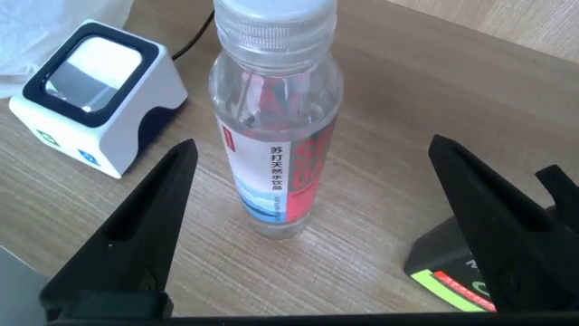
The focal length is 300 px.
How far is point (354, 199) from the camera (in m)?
0.271
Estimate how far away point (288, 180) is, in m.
0.151
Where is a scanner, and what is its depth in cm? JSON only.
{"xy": [96, 95], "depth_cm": 24.9}
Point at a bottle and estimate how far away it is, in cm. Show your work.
Position in the image: (276, 118)
Opposite edges: (216, 118), (336, 118)
Size in pixels = 336 - 216 = 120 px
Real size ≈ 5.2 cm
Distance from the camera = focal length * real size / size in pixels = 300 * 5.2 / 120 = 13.0 cm
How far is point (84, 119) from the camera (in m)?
0.234
